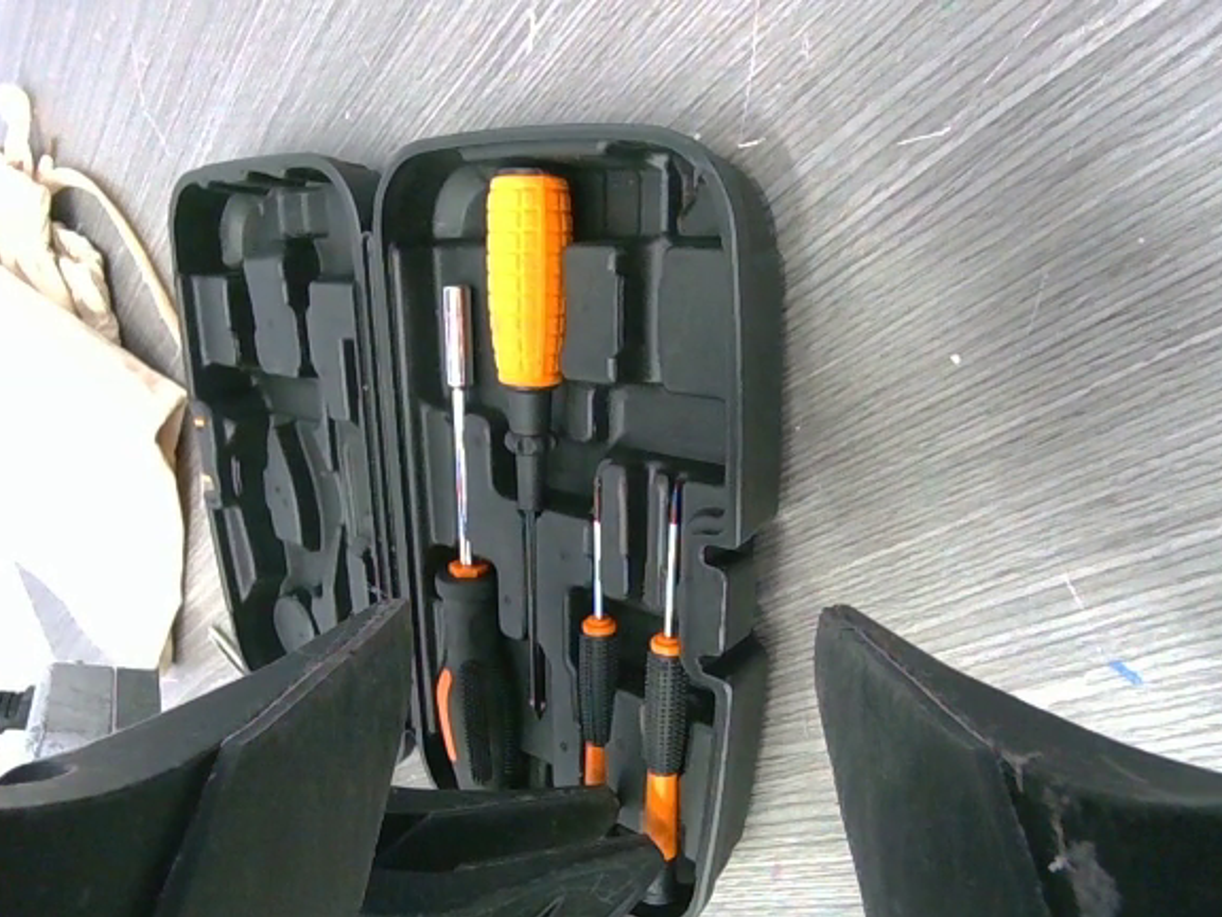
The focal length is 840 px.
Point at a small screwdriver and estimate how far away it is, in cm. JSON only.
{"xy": [599, 663], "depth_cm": 27.1}
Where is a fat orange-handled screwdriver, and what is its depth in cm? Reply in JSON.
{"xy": [529, 200], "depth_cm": 23.8}
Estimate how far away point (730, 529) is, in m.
0.22
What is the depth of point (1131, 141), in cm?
17.2
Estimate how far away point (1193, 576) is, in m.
0.18
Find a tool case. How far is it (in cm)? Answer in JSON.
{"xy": [317, 264], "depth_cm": 33.8}
